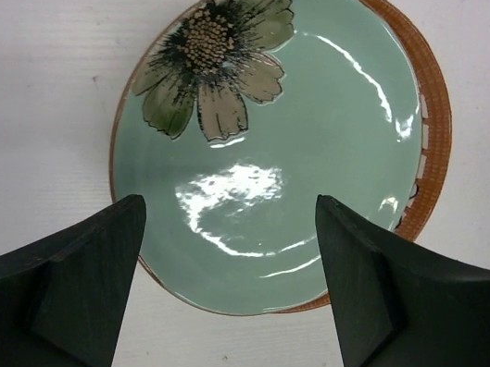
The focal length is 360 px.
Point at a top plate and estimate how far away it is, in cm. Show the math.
Location: (229, 245)
Edge pixels: (142, 256), (388, 27)
Apparent size = sqrt((388 - 142)**2 + (256 - 27)**2) = 336 px
True size ~ 18.8 cm
Depth = focal length * true size / apparent size = 360 * 18.8 / 336 = 20.1 cm
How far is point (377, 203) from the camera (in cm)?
25.2
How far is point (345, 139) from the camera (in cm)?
23.6
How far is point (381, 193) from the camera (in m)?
0.252
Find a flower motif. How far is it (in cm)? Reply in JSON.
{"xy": [210, 61], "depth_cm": 18.8}
